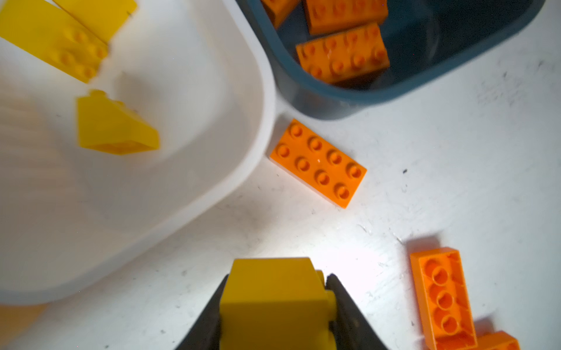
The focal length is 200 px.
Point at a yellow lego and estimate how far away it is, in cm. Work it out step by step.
Location: (277, 304)
Edges: (220, 304), (336, 304)
Span in the image = 336 - 220 = 116 px
True span ≈ 4.3 cm
Depth = focal length * true span / span in the image = 200 * 4.3 / 116 = 7.4 cm
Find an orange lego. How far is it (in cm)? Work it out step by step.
Location: (308, 157)
Edges: (281, 138), (356, 190)
Span in the image = sqrt((356 - 281)^2 + (190 - 138)^2) = 91 px
True span ≈ 6.3 cm
Depth = focal length * true span / span in the image = 200 * 6.3 / 91 = 13.8 cm
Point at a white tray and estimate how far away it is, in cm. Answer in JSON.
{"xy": [90, 206], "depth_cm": 14.2}
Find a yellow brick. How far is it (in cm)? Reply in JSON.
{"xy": [49, 23], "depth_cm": 12.1}
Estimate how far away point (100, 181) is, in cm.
14.5
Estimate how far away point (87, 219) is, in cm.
13.9
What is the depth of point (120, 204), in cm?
14.5
